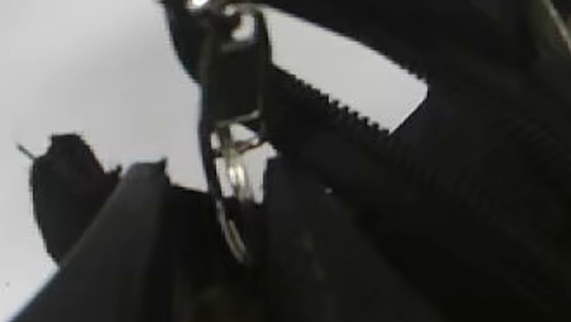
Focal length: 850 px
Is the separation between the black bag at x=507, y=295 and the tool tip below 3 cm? no
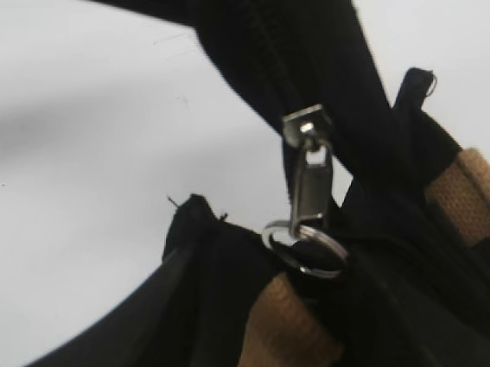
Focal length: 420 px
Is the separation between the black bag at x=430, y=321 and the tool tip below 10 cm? yes
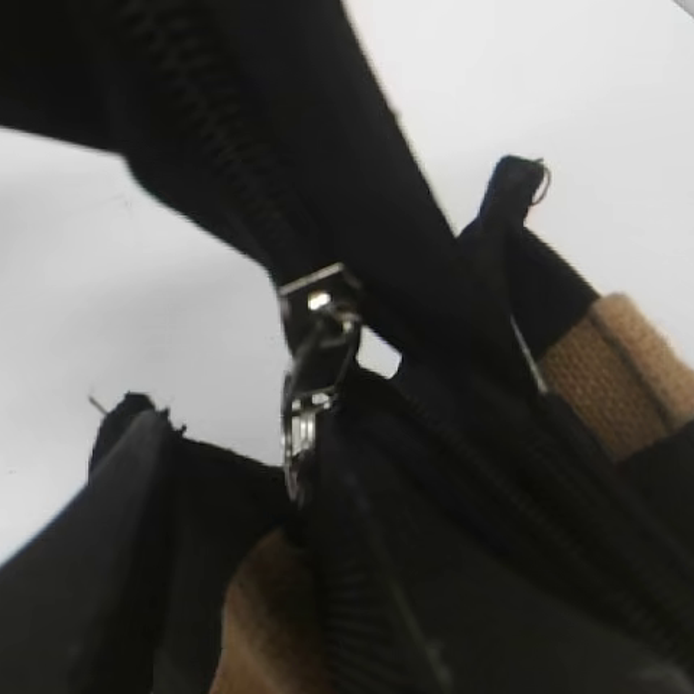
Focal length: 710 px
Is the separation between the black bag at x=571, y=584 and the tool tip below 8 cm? yes
